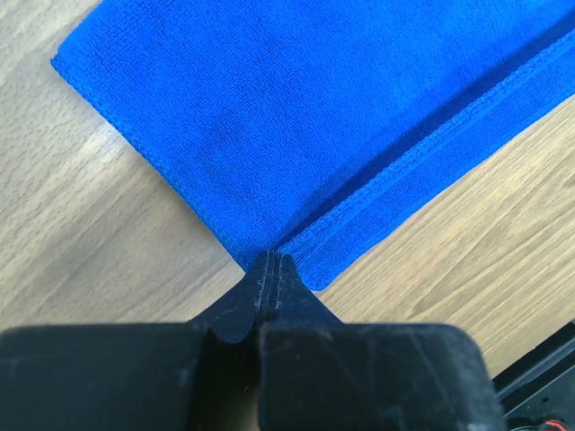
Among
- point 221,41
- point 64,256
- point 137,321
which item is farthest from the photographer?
point 137,321

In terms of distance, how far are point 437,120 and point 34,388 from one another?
6.93 inches

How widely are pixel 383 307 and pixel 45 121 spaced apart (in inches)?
7.67

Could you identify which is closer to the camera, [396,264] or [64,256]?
[64,256]

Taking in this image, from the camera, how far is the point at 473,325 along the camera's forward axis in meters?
0.236

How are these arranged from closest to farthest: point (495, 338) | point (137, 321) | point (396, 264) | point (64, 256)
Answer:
1. point (64, 256)
2. point (137, 321)
3. point (396, 264)
4. point (495, 338)

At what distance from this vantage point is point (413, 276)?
0.684 ft

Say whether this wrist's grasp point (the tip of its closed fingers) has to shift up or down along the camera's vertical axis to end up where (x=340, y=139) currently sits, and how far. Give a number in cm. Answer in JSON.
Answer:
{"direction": "up", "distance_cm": 5.3}

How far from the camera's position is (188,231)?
0.169m

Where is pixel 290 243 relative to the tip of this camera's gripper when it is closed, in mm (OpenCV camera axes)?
(6, -5, 15)

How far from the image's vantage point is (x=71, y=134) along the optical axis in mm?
143

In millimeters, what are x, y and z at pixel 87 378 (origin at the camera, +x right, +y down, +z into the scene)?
(-18, 14, 31)

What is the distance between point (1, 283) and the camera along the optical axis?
0.525 feet

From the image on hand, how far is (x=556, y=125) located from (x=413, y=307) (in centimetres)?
12.9

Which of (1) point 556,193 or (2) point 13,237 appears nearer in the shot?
(2) point 13,237

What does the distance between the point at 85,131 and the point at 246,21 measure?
0.079m

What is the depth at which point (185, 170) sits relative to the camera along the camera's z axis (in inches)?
5.88

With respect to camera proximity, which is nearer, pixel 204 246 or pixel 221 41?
pixel 221 41

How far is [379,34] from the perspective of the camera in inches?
5.79

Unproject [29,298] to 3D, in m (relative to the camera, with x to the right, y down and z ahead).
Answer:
(-0.124, 0.037, 0.166)

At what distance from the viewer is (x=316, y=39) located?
0.466 ft

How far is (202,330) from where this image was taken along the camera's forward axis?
0.038 metres

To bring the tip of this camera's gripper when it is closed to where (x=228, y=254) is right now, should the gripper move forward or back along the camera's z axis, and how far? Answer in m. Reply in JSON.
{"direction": "forward", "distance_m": 0.029}

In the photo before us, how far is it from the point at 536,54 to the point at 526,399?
258 mm

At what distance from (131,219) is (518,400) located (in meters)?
0.315

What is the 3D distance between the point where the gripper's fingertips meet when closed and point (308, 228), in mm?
25

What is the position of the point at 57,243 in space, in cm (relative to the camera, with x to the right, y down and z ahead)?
(-10.6, 1.1, 15.9)
